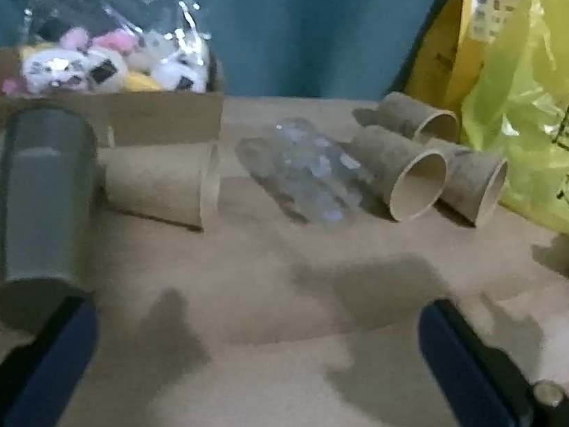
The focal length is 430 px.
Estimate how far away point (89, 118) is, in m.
0.383
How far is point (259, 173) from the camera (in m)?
0.418
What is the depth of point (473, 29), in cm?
43.9
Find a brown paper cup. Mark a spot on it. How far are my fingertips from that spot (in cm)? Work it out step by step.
Where the fingertips would meet: at (254, 302), depth ≈ 13.1 cm
Brown paper cup: at (401, 158), depth ≈ 35.9 cm
Forward = object depth - fingertip depth = 35.9 - 13.1 = 22.8 cm
Right of the fingertips ≈ 12.8 cm
Down from the fingertips ≈ -6.3 cm
Straight-line distance = √(forward² + right² + down²) = √(22.8² + 12.8² + (-6.3)²) = 26.9 cm
